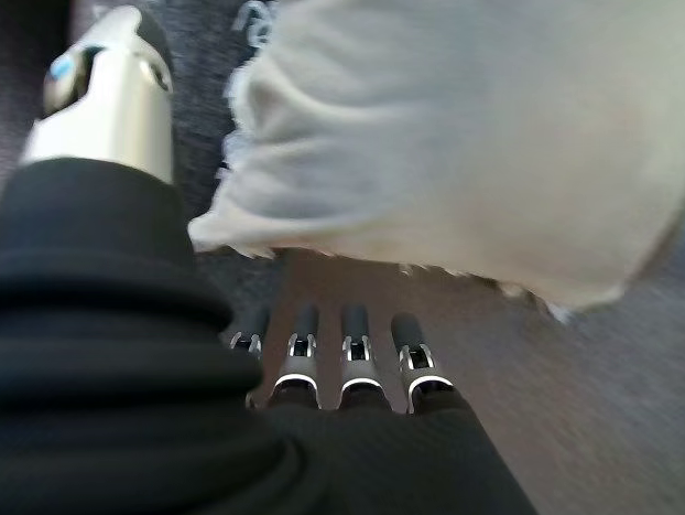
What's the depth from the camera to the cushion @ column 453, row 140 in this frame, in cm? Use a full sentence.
Relative to the camera, the cushion @ column 453, row 140 sits at a depth of 17.8 centimetres.
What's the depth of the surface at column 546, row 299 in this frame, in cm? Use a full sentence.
Relative to the camera, the surface at column 546, row 299 sits at a depth of 40.3 centimetres.
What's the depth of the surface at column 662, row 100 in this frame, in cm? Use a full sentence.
Relative to the camera, the surface at column 662, row 100 sits at a depth of 21.3 centimetres.
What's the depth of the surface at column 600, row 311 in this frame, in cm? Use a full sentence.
Relative to the camera, the surface at column 600, row 311 sits at a depth of 40.7 centimetres.
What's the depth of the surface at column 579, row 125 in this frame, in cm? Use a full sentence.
Relative to the camera, the surface at column 579, row 125 sits at a depth of 19.8 centimetres.
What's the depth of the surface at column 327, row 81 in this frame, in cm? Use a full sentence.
Relative to the camera, the surface at column 327, row 81 sits at a depth of 16.2 centimetres.
